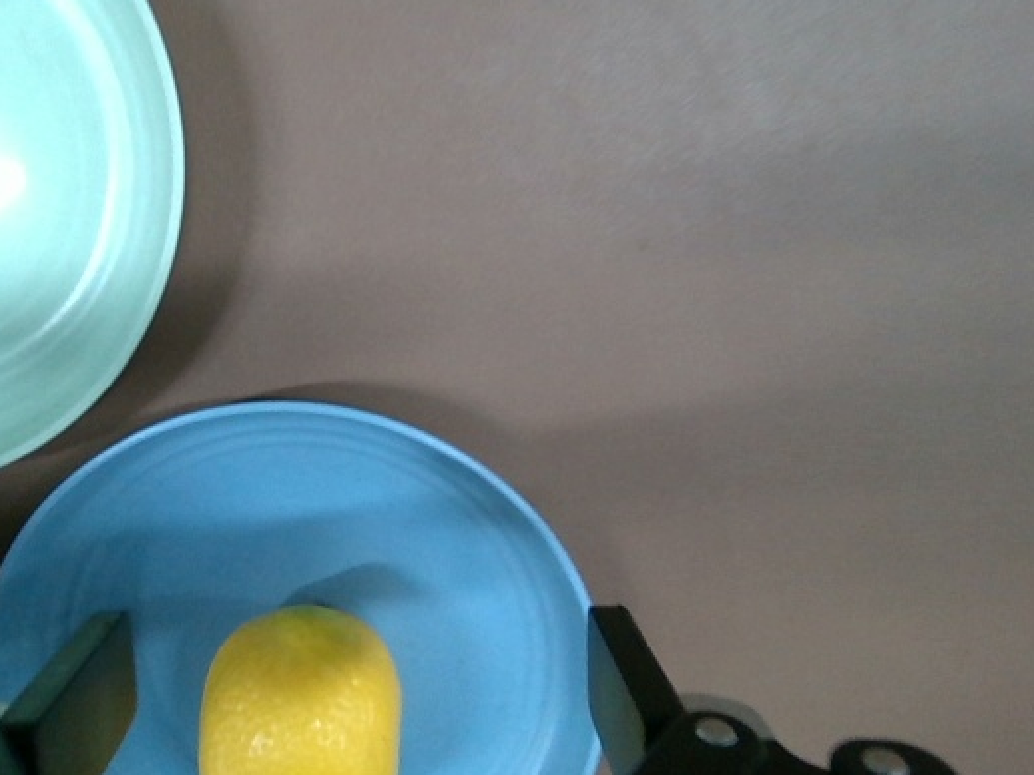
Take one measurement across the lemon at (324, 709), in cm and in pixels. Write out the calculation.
Real size ≈ 5.5 cm
Edge pixels: (202, 709), (401, 709)
Size in pixels = 401 - 202 = 199 px
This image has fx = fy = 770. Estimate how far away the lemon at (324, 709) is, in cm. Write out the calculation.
Depth = focal length · real size / size in pixels = 770 · 5.5 / 199 = 21.3 cm
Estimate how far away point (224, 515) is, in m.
0.240
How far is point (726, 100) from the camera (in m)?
0.227
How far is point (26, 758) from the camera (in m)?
0.111
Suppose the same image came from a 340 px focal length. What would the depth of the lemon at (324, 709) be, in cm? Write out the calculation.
Depth = focal length · real size / size in pixels = 340 · 5.5 / 199 = 9.4 cm
